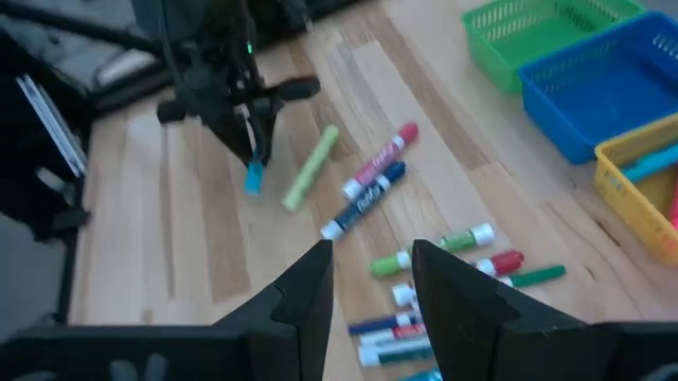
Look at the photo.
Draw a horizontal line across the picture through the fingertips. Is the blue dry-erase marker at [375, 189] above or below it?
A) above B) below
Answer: A) above
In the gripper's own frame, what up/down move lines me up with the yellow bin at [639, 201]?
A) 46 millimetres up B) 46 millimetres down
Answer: B) 46 millimetres down
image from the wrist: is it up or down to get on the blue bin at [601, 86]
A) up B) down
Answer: A) up
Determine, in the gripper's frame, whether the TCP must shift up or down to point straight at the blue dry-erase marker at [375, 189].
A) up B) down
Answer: B) down
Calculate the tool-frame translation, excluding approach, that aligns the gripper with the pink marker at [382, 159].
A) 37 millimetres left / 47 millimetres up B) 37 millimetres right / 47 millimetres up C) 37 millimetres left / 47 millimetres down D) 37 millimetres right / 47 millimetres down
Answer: D) 37 millimetres right / 47 millimetres down
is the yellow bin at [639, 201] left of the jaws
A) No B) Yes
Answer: A) No
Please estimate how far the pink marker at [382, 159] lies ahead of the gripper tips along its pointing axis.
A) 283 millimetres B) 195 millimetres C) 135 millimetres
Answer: A) 283 millimetres
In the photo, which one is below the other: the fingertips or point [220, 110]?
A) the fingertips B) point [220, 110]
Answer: A) the fingertips
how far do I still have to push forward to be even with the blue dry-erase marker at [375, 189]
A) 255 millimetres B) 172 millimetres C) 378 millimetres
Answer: A) 255 millimetres
